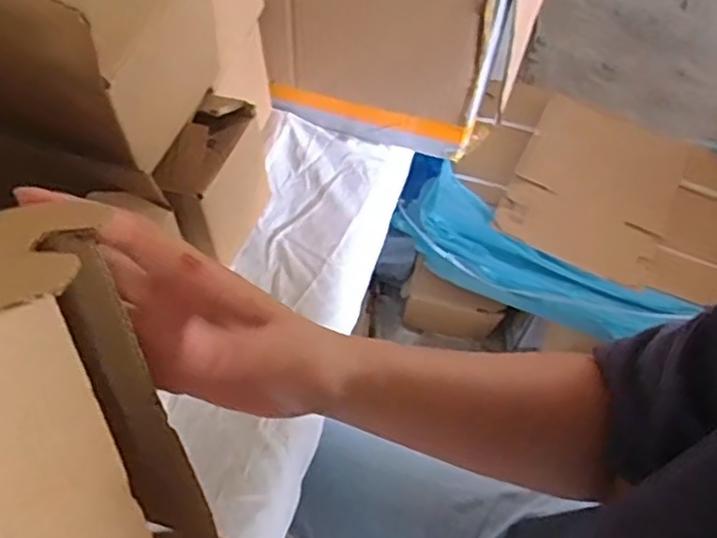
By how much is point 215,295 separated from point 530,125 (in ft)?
2.74

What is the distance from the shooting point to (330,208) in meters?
0.61

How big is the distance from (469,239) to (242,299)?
0.69 m

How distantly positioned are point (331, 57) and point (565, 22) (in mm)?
1555

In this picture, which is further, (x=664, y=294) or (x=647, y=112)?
(x=647, y=112)

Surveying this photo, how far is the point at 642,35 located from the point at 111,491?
6.231 ft

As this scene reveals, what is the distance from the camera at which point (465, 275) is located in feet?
3.18

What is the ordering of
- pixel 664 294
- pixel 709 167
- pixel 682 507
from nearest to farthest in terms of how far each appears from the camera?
pixel 682 507 < pixel 664 294 < pixel 709 167

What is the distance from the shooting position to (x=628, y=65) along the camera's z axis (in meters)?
1.73

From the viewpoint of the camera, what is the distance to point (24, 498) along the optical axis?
0.701 feet

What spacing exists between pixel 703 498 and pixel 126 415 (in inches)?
9.38

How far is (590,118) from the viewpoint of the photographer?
98.6 cm

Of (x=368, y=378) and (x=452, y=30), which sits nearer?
(x=368, y=378)

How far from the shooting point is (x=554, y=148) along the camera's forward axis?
3.141ft

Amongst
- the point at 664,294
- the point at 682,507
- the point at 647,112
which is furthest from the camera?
the point at 647,112

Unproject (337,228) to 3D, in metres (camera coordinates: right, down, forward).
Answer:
(-0.019, -0.037, 0.601)

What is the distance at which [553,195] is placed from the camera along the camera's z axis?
91.8cm

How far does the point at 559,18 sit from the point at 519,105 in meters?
1.05

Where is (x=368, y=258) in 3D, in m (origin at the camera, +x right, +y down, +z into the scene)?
(0.009, -0.010, 0.608)

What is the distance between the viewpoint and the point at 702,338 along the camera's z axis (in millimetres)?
307

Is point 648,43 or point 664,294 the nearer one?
point 664,294

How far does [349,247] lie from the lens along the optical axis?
599 mm

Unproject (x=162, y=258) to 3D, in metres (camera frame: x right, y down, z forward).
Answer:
(-0.080, -0.004, 0.270)
